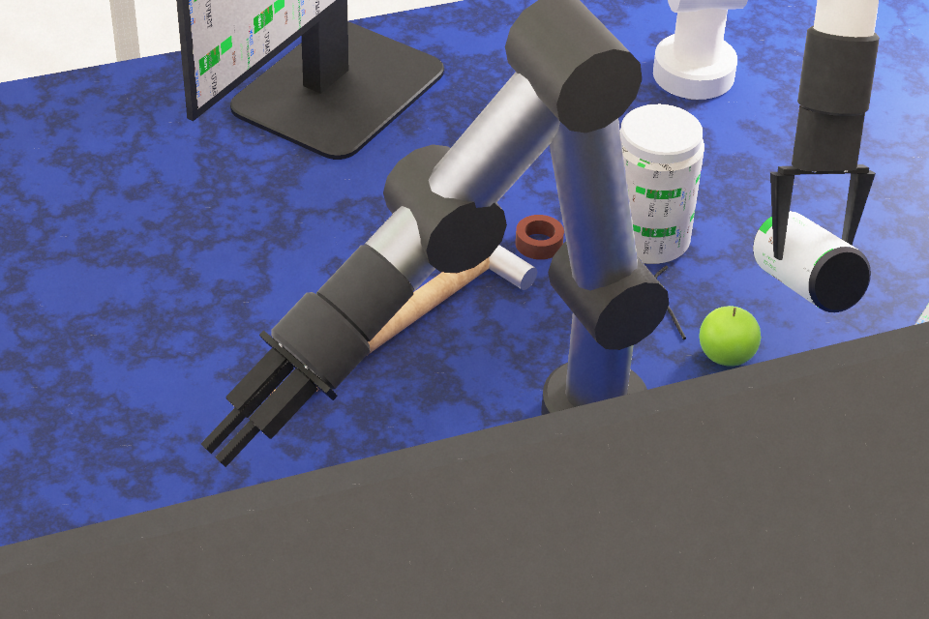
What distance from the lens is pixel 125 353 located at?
1.84 metres

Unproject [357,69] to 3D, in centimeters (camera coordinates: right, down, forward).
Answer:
(-12.5, -28.0, 218.0)

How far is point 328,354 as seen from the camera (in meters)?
1.56

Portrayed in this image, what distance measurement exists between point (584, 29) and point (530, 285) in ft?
1.71

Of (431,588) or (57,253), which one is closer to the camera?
(431,588)

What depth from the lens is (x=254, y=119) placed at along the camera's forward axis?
2.11m

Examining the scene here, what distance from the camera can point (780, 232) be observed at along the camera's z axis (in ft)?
5.87

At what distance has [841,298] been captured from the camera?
177.2 centimetres

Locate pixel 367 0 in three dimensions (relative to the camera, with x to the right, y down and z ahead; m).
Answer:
(-0.198, -0.629, 3.808)

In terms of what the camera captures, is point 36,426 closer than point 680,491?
No

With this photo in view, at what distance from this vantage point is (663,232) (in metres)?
1.93

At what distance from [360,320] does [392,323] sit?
0.937 ft

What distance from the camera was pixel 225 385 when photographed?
1.82 m

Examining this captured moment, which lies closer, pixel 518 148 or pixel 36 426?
pixel 518 148

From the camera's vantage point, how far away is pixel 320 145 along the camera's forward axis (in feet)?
6.81

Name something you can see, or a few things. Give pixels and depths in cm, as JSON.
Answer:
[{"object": "jar", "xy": [662, 178], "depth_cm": 187.6}]

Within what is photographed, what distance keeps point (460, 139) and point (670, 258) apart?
0.46 m
